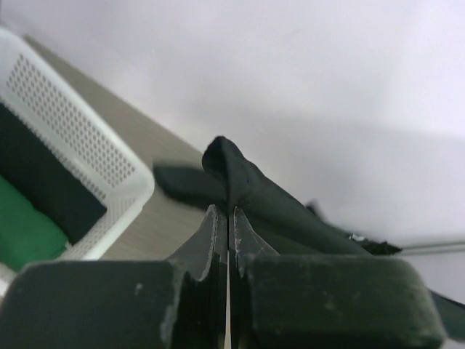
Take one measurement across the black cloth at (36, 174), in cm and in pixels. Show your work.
Real size ≈ 7.3 cm
Opposite edges: (20, 191), (55, 156)
Apparent size = √((55 - 20)² + (191 - 156)²) = 49 px
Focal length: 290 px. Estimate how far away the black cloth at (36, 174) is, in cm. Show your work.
Depth = focal length · real size / apparent size = 290 · 7.3 / 49 = 43.2 cm
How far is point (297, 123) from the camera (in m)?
0.590
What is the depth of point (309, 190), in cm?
79.2
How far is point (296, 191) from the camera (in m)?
0.816
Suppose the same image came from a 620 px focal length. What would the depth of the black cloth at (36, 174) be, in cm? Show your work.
Depth = focal length · real size / apparent size = 620 · 7.3 / 49 = 92.4 cm
